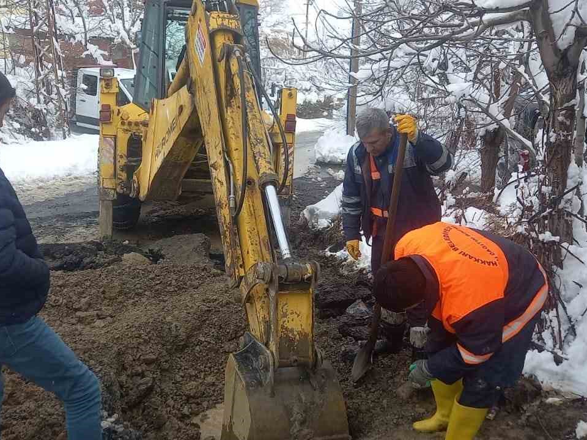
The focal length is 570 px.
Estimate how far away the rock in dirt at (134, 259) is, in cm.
540.4
